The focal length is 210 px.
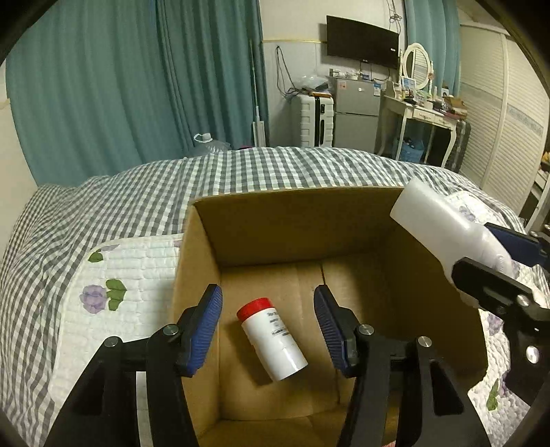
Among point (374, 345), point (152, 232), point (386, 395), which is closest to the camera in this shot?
point (386, 395)

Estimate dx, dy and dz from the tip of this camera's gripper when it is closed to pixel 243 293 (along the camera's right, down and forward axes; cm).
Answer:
(-2.5, 2.9, 9.5)

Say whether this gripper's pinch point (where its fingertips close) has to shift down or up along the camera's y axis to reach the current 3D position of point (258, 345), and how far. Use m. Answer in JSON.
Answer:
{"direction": "down", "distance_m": 0.059}

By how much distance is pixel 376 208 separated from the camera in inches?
7.15

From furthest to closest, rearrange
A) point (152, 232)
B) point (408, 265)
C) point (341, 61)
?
point (341, 61) → point (152, 232) → point (408, 265)

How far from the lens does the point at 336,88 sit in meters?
1.252

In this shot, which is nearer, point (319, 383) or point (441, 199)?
point (441, 199)

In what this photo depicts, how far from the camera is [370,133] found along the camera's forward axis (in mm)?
1507

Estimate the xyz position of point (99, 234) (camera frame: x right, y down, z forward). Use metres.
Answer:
(-0.271, -0.002, 0.265)

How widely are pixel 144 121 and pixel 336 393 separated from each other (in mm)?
1756

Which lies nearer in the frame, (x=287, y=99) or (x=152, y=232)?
(x=152, y=232)

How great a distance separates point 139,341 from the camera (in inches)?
2.65

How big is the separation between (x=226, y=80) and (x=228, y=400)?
2100 mm

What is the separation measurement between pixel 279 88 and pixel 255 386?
6.688 ft

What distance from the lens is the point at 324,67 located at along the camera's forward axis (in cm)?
139.5

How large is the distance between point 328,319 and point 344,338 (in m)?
0.019

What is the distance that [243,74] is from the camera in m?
1.523

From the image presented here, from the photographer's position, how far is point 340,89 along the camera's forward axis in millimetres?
1247

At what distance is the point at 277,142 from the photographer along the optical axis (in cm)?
197.1

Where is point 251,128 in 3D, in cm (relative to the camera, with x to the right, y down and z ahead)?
(-15.3, -105.1, 190.3)

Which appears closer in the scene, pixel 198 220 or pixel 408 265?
pixel 198 220

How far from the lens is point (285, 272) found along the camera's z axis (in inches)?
9.39

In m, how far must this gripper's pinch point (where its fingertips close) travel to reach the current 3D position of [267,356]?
0.072

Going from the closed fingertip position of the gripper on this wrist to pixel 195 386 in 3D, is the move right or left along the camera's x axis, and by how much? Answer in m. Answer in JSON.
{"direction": "left", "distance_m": 0.047}

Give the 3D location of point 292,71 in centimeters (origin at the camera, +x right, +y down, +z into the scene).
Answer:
(22.7, -144.9, 144.7)

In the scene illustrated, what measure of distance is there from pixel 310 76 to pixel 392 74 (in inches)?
36.06
